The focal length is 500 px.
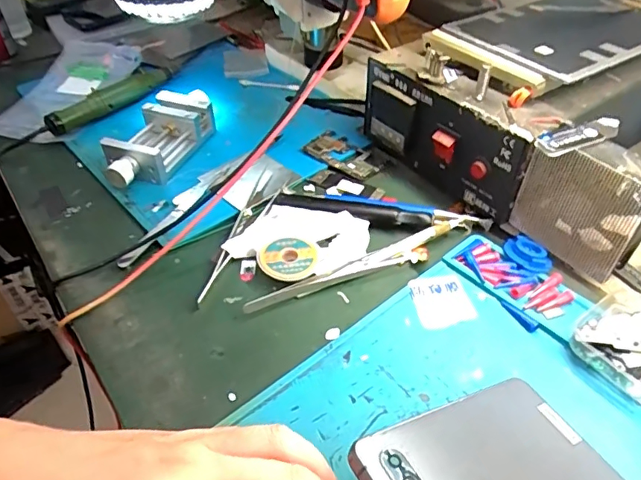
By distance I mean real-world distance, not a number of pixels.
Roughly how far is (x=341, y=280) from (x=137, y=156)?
214mm

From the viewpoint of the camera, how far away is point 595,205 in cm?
33.0

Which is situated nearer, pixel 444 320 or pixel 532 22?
pixel 444 320

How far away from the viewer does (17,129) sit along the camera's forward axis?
1.642 ft

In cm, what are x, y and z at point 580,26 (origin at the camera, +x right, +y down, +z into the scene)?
(21.2, -17.4, 41.0)

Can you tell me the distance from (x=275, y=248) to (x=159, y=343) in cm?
10.3

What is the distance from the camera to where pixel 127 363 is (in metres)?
0.313

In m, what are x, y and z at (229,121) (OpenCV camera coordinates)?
(-0.094, -0.121, 0.515)

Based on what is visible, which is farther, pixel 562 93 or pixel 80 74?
pixel 80 74

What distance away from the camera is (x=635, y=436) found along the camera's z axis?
10.65 inches

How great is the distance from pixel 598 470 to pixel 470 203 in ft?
0.684

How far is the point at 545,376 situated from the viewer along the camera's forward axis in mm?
296

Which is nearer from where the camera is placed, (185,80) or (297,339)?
(297,339)

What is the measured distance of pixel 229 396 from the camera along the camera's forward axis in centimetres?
29.5

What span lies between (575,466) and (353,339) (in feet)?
0.446

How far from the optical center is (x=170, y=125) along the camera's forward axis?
470 mm

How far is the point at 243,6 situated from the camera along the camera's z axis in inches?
29.24

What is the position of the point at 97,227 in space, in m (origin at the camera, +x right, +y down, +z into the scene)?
(-0.181, -0.010, 0.408)

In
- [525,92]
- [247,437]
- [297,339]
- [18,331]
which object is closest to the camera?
[247,437]

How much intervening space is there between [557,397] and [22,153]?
19.34 inches

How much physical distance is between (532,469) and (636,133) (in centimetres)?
35.9

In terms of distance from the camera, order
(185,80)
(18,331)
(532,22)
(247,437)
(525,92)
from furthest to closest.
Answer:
(18,331) → (185,80) → (532,22) → (525,92) → (247,437)

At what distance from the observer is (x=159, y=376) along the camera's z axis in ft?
1.009
